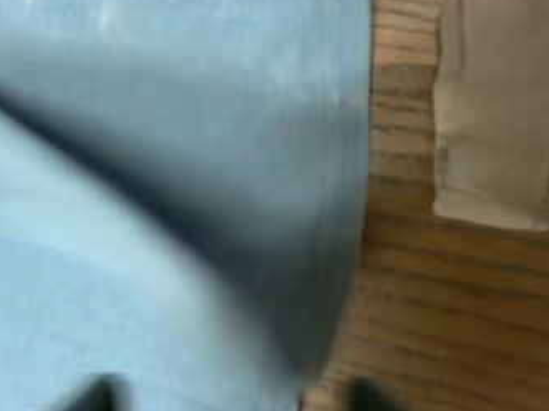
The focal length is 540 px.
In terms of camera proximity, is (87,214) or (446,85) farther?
(87,214)

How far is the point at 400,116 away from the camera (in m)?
0.174

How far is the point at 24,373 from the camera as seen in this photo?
0.757 ft

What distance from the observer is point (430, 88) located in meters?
0.170

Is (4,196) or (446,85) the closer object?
(446,85)

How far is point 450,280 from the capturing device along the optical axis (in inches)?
7.06

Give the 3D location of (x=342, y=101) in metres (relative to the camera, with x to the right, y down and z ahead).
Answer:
(0.022, -0.034, 0.177)

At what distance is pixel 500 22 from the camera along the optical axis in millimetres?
139

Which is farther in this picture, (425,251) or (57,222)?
(57,222)

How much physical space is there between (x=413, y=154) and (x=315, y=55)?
0.147 ft

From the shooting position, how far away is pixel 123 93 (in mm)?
195

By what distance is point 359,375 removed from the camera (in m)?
0.193

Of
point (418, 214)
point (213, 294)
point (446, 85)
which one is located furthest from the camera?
point (213, 294)

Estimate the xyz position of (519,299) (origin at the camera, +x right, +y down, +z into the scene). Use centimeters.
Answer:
(7.7, 3.0, 17.5)

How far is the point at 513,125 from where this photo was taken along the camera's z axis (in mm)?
135

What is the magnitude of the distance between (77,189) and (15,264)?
0.155 ft

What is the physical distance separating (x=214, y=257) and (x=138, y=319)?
4.3 centimetres

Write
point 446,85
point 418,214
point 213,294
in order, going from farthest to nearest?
1. point 213,294
2. point 418,214
3. point 446,85

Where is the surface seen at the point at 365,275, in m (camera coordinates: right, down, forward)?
(0.031, 0.024, 0.186)

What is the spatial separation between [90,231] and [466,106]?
143 millimetres

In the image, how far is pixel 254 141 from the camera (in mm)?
186

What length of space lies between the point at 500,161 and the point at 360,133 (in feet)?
0.169
